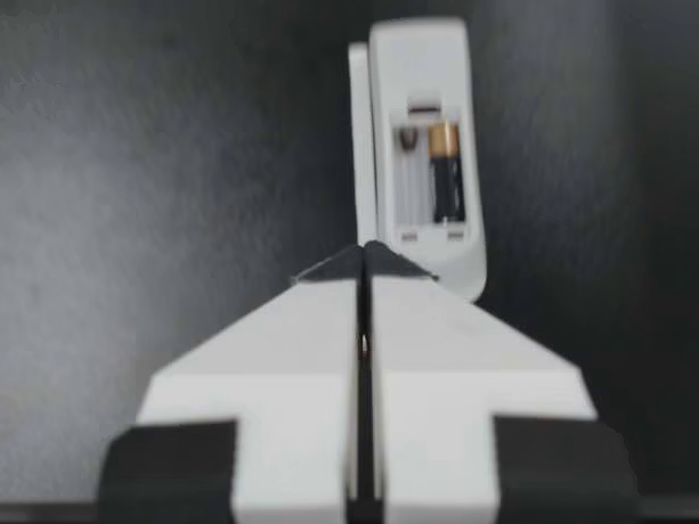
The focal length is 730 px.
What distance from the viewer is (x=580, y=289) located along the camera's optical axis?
329 millimetres

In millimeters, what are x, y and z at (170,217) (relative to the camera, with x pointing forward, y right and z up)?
(349, -86, 22)

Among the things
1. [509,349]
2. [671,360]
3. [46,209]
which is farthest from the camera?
[46,209]

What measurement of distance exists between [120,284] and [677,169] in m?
0.27

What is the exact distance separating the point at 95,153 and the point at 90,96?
0.107 feet

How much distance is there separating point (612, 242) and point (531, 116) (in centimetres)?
7.3

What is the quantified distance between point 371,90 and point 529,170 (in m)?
0.09

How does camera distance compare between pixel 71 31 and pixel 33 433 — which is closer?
pixel 33 433

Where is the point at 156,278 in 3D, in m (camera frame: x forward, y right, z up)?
(0.341, -0.090, -0.008)

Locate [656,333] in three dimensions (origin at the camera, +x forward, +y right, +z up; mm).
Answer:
(322, 136, -32)

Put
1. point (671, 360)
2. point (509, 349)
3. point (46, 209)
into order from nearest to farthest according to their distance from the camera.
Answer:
1. point (509, 349)
2. point (671, 360)
3. point (46, 209)

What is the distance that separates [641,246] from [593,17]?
12.3cm

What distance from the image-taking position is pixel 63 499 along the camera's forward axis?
0.32 meters

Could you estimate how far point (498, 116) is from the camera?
356 mm

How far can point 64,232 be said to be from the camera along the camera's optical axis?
35.0 cm

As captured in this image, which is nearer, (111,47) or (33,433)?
(33,433)

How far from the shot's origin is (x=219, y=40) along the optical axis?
377mm

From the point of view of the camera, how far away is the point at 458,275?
31.4cm

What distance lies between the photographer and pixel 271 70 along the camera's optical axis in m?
0.37

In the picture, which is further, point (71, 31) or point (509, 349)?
point (71, 31)

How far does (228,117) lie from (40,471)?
0.612ft

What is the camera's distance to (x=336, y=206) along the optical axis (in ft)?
1.14

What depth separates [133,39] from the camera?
38.0cm
